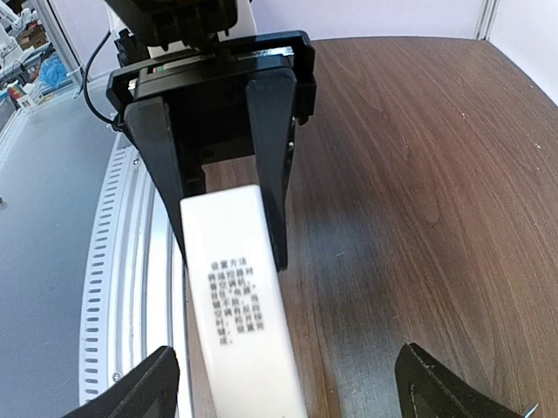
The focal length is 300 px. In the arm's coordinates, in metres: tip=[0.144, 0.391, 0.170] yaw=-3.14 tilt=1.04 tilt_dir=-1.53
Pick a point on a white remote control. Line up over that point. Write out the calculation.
White remote control: pixel (234, 296)
Where the gripper would land: (288, 365)
Offset right in the image ≈ -0.015 m
Offset up in the image ≈ 0.018 m
Image right, in the arm's axes = (cos(yaw), sin(yaw)) = (cos(-3.14), sin(-3.14)) = (-1.000, -0.002)
Image up, in the arm's axes = (-sin(yaw), cos(yaw)) = (0.002, -1.000)
Move = offset right × image right + offset up × image up = -0.015 × (-1.000, -0.002) + 0.018 × (0.002, -1.000) = (0.015, -0.018) m
New position = tip + move = (0.144, 0.391) + (0.015, -0.018) = (0.159, 0.373) m
Distance to move = √(0.015² + (-0.018)²) = 0.023 m
Lined up before moving (within 0.02 m)? 0.023 ≥ 0.02, so no
